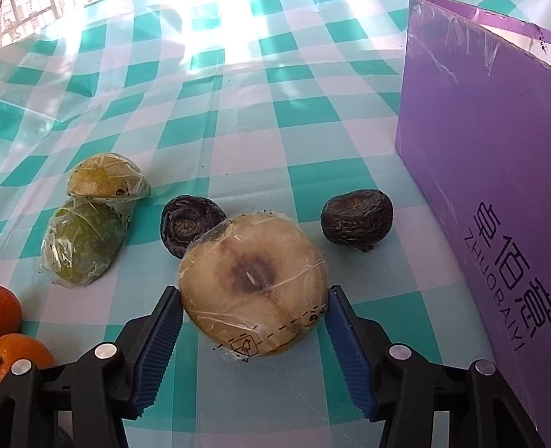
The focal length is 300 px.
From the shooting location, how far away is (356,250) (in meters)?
0.163

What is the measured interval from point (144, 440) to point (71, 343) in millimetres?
75

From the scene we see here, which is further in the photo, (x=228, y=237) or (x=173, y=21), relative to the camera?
(x=173, y=21)

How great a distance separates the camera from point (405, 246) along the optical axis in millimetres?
161

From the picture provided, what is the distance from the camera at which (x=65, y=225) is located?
0.151m

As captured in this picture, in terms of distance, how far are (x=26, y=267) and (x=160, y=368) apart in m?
0.182

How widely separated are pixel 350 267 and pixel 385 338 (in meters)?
0.069

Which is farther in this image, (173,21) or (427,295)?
(173,21)

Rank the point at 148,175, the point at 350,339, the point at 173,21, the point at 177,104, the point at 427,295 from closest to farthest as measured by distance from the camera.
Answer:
the point at 350,339
the point at 427,295
the point at 148,175
the point at 177,104
the point at 173,21

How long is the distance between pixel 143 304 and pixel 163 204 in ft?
0.259

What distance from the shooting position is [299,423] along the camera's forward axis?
0.107 m

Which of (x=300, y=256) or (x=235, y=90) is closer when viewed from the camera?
(x=300, y=256)

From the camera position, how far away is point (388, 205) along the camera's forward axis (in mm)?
148

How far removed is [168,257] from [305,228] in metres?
0.084

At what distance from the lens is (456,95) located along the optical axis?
0.114 metres

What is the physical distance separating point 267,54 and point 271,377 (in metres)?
0.430

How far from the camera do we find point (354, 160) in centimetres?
21.6

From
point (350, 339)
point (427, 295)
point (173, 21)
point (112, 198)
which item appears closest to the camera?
point (350, 339)

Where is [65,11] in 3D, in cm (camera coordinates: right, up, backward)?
(-95.1, 98.9, -87.5)

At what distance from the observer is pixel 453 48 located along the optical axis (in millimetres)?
103

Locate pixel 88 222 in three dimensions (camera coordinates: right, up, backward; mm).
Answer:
(-113, 0, -158)

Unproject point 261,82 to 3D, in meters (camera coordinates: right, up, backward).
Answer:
(-0.015, 0.171, -0.337)

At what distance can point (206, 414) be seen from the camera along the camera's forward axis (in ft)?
0.364
